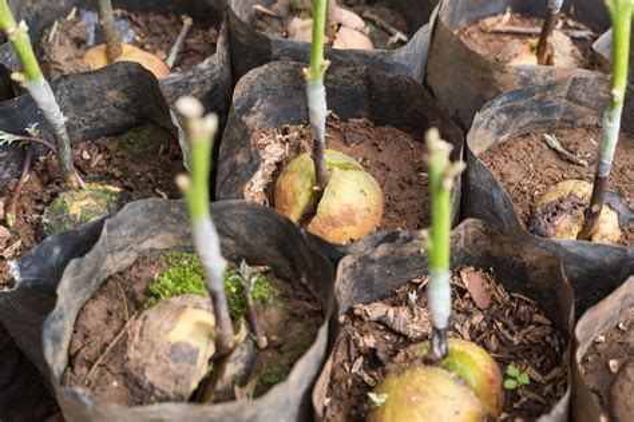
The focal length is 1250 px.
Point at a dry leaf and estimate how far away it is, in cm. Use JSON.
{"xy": [476, 287], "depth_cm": 59.3}
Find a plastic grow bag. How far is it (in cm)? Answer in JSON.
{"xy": [344, 102], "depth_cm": 68.2}
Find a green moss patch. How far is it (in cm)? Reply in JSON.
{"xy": [194, 283], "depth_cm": 56.7}
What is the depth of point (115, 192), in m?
0.641
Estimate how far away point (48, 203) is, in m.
0.646
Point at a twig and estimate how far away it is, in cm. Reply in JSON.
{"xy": [250, 305], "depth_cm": 53.4}
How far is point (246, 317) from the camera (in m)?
0.552
